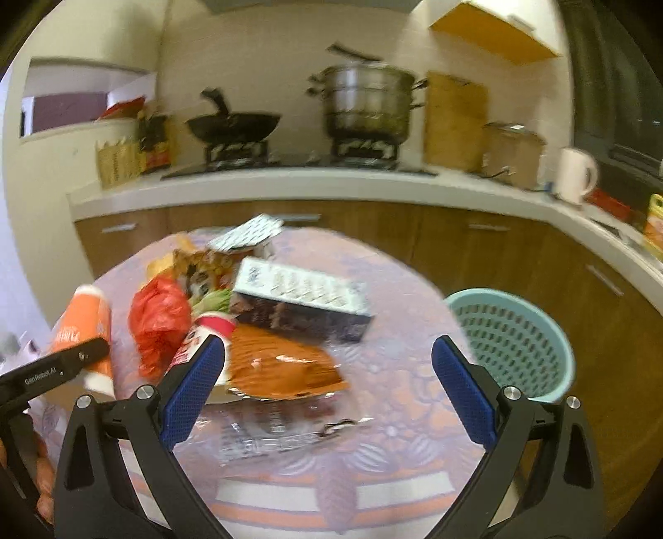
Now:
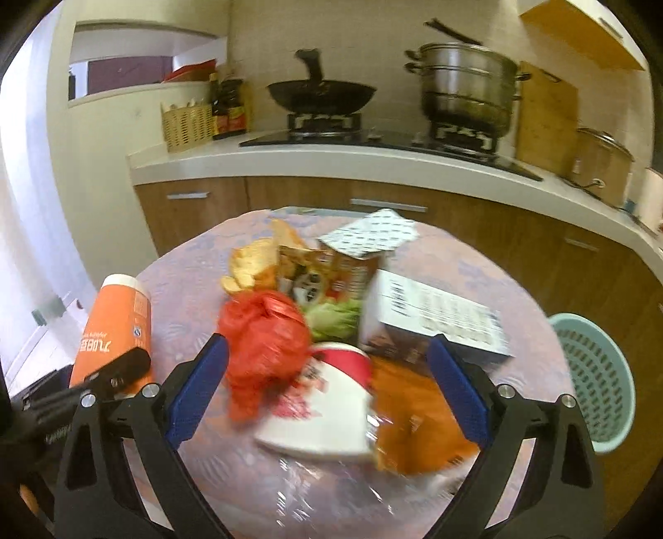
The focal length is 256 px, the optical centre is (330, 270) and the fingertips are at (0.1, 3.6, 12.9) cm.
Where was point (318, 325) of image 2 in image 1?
[205, 308]
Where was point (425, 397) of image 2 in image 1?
[272, 344]
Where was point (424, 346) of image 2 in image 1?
[277, 311]
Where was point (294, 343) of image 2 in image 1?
[176, 310]
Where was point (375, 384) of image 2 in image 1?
[235, 337]
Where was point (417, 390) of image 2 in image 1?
[265, 339]
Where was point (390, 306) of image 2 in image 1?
[245, 281]
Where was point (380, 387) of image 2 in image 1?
[238, 339]
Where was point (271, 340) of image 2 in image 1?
[160, 308]
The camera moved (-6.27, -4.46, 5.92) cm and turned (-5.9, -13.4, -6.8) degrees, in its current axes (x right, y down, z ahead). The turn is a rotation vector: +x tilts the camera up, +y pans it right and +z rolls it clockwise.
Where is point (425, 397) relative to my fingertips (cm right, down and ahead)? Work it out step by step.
Same point in image 1: (272, 344)
Lens distortion: too large to triangulate
Depth by eye ~ 13.3 cm
Right of the camera ~ 5.7 cm
Down from the camera ~ 7.7 cm
From the fingertips = (right, down, depth) - fingertips = (5.7, 7.7, 13.3) - (0.1, 3.6, 12.9) = (5.6, 4.1, 0.4) cm
Is that point where the fingertips would close? no
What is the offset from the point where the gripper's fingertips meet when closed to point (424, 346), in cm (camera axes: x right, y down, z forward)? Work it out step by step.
Same point in image 1: (277, 311)
Lens distortion: too large to triangulate
Depth by eye ~ 16.9 cm
Right of the camera ~ 6.7 cm
Down from the camera ~ 5.5 cm
From the fingertips = (right, down, depth) - fingertips = (6.7, 5.5, 16.9) - (0.1, 3.6, 12.9) = (6.6, 1.9, 4.0) cm
Is that point where the fingertips would close? no
